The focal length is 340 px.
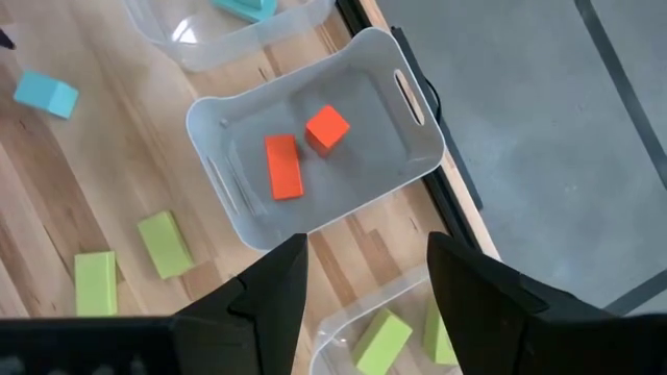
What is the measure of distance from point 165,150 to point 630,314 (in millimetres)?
1799

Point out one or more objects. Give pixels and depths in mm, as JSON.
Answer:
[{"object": "red-orange cube", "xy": [327, 127], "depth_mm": 310}, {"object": "red-orange bar", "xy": [283, 166], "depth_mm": 333}]

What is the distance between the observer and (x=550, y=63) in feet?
4.67

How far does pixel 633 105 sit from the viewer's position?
57.69 inches

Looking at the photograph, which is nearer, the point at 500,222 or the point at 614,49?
the point at 500,222

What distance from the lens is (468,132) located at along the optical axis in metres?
1.34

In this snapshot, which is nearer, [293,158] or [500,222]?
[293,158]

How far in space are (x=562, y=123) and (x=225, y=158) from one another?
59.24 inches

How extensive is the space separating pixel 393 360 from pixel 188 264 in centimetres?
24.2

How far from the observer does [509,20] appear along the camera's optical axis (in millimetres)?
1411

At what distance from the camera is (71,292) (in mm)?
328

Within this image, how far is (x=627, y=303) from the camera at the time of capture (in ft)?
4.53

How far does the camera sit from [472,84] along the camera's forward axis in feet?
4.46

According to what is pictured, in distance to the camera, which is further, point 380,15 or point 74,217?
point 380,15

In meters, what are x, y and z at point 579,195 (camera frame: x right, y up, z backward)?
(0.994, -0.030, -1.391)

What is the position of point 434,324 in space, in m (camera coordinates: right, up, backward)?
(0.098, -0.143, -0.353)

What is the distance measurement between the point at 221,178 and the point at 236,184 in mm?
53

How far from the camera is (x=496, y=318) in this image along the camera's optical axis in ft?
0.22
